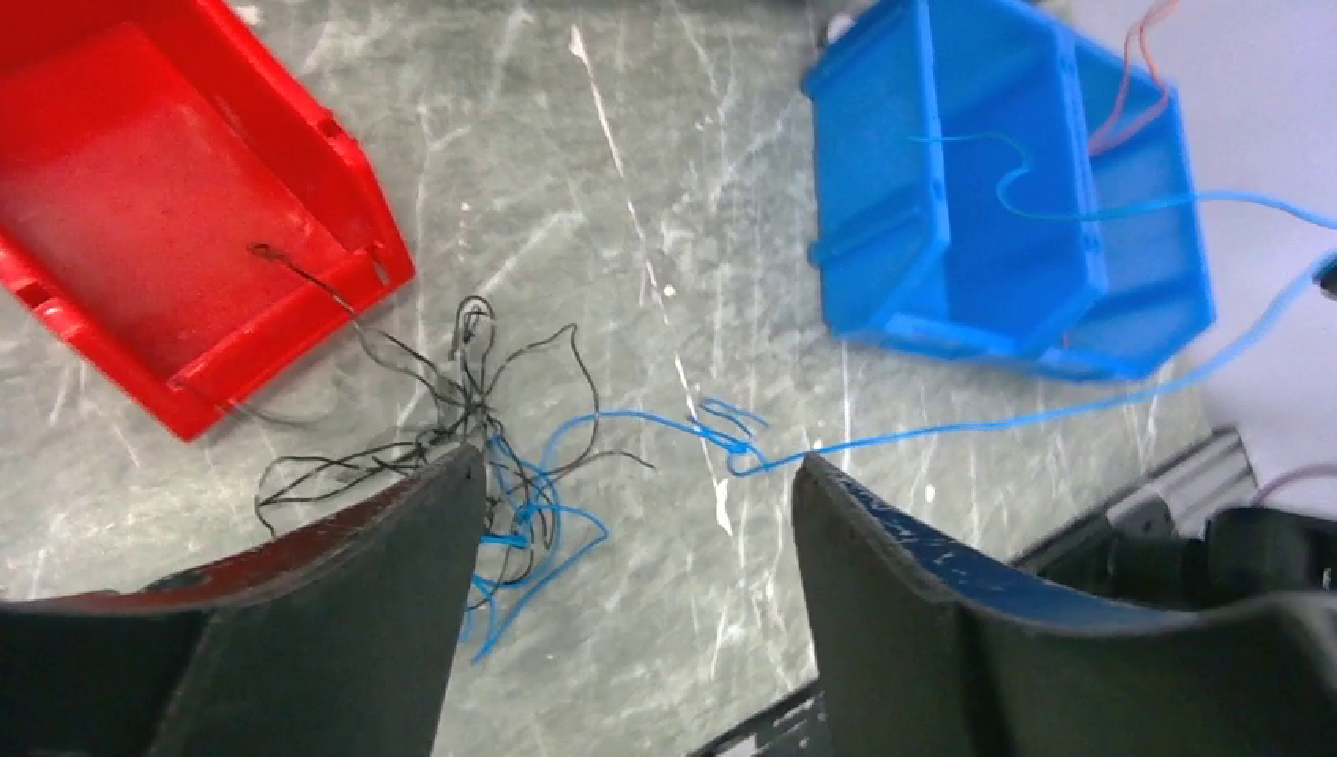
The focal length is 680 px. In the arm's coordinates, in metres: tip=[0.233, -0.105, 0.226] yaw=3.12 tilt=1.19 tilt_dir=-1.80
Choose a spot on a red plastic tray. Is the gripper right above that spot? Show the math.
Red plastic tray: at (178, 161)
Spot straight below the gripper: (451, 514)
Error right in the image ≈ -0.137 m
Error up in the image ≈ 0.152 m
Image right, in the arm's axes = (cos(yaw), sin(yaw)) = (cos(3.12), sin(3.12)) = (-1.000, 0.022)
Image up, in the arm's axes = (-sin(yaw), cos(yaw)) = (-0.022, -1.000)
Move = error right × image right + error up × image up = -0.137 × (-1.000, 0.022) + 0.152 × (-0.022, -1.000) = (0.134, -0.155) m
Target = tip + move = (0.233, -0.105) + (0.134, -0.155) = (0.367, -0.260) m
Distance to move = √(0.134² + (-0.155)²) = 0.205 m
Lined up (within 0.02 m)? 0.205 ≥ 0.02, so no
